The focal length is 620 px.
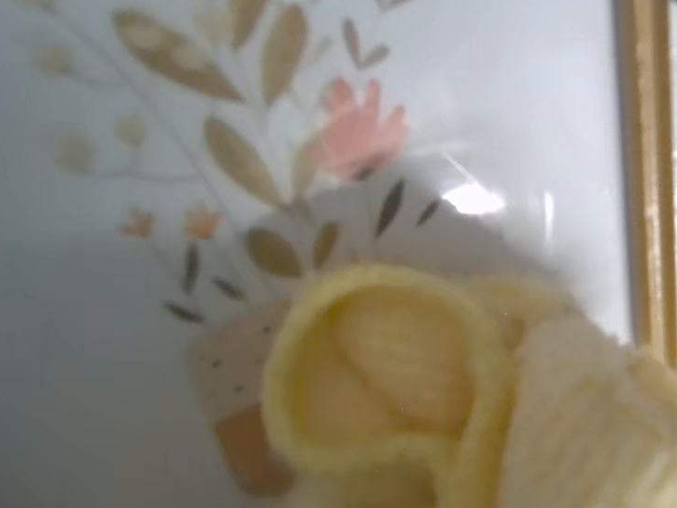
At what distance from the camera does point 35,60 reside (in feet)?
0.23

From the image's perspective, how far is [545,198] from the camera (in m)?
0.09

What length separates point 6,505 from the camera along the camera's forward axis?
9.2cm

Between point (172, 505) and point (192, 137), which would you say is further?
point (172, 505)

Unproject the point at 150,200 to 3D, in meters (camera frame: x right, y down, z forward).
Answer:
(-0.020, -0.006, 0.077)

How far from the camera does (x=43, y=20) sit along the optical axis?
0.231ft

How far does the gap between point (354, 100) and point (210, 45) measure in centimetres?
1.7

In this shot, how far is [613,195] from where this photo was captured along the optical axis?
3.64 inches

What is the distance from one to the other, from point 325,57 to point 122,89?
0.02m

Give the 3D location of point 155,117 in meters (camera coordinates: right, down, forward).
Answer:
(-0.019, -0.014, 0.073)

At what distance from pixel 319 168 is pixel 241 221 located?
0.01 m

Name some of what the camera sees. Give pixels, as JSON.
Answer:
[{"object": "cloth", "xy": [505, 484]}]

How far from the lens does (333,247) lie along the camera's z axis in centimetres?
8.4

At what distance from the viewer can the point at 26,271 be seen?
0.263ft

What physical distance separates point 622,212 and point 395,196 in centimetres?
4.0

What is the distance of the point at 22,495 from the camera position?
92 millimetres
